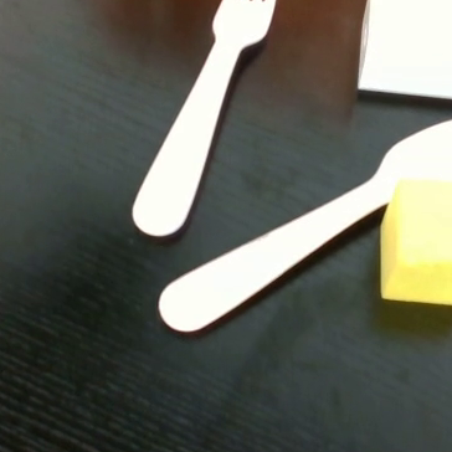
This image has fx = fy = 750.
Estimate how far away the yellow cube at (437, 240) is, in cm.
29.5
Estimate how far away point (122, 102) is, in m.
0.339
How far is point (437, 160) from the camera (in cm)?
33.2
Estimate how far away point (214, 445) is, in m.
0.273
